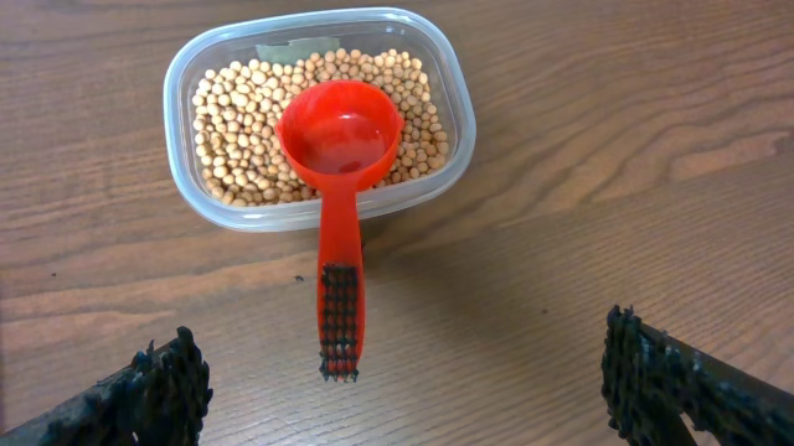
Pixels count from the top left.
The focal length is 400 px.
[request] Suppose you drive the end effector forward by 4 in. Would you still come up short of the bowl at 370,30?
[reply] yes
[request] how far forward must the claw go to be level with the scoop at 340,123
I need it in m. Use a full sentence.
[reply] The scoop at 340,123 lies ahead of the gripper tips, along the gripper axis, by 0.169 m.
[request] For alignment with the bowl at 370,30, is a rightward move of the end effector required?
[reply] no
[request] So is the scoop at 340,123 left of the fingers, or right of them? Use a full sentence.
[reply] With respect to the fingers, the scoop at 340,123 is located on the left.
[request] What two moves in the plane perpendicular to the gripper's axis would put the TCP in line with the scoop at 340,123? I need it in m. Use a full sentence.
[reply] In gripper coordinates, pointing the fingers straight at the scoop at 340,123 calls for a shift of 0.032 m left and 0.025 m up.
